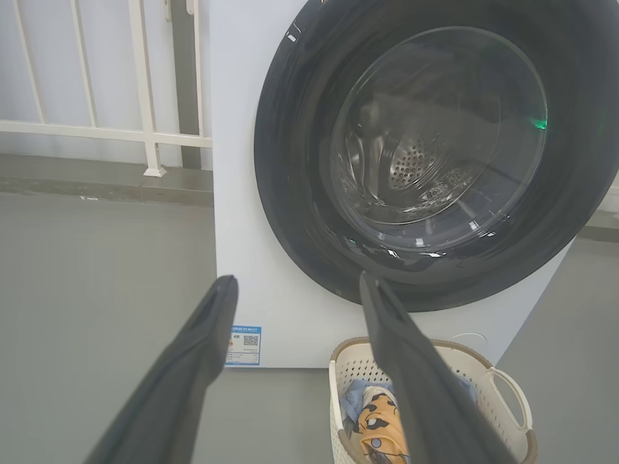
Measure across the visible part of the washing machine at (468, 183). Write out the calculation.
Physical size ≈ 54.5 cm
Opposite edges: (214, 183), (610, 183)
Size in the image = 610 - 214 = 396 px
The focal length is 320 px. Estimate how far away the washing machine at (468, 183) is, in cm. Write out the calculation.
Depth = focal length · physical size / size in the image = 320 · 54.5 / 396 = 44.0 cm
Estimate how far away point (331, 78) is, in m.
0.366
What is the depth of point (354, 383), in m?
0.598
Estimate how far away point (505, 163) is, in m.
0.472
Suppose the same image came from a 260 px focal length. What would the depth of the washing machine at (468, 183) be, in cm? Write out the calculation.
Depth = focal length · physical size / size in the image = 260 · 54.5 / 396 = 35.8 cm
